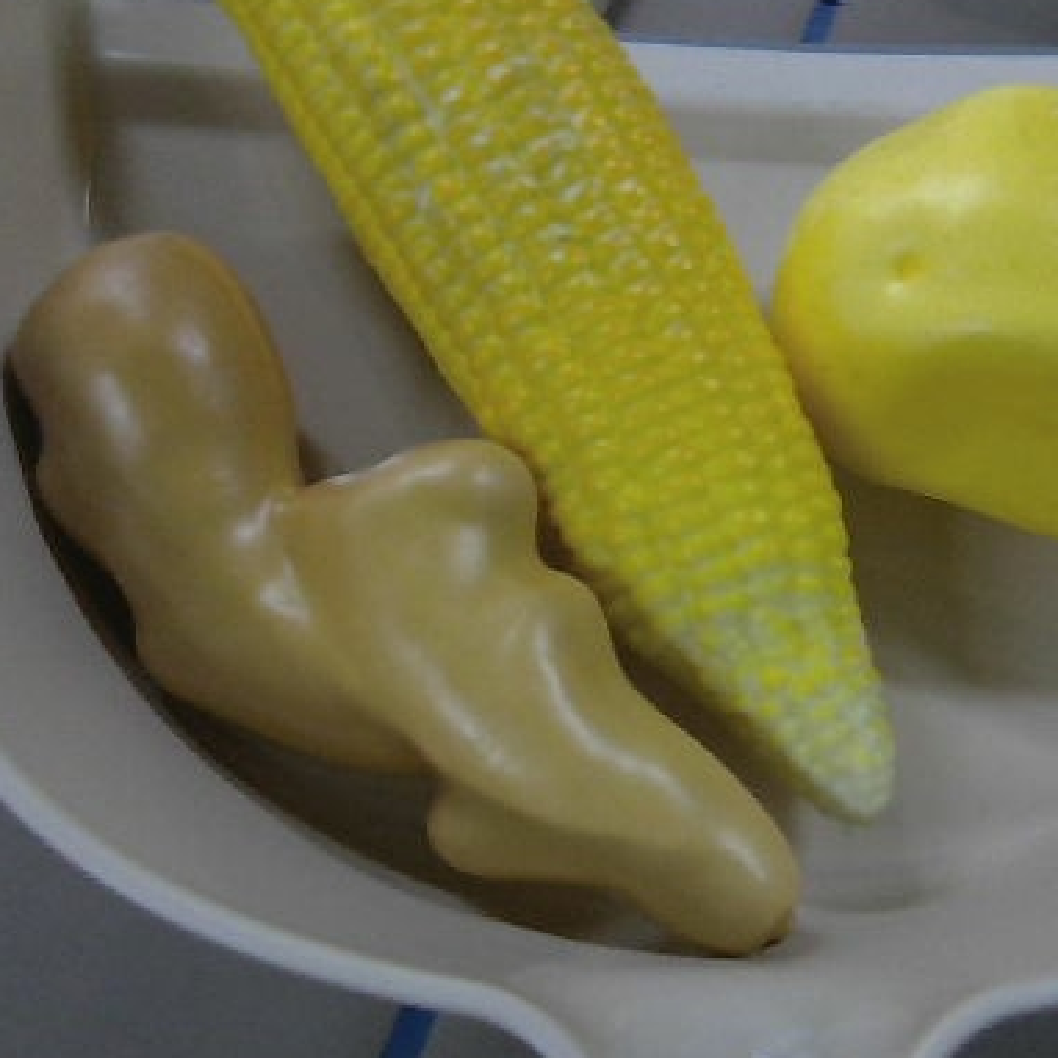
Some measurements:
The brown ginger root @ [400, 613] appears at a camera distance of 6.2 inches.
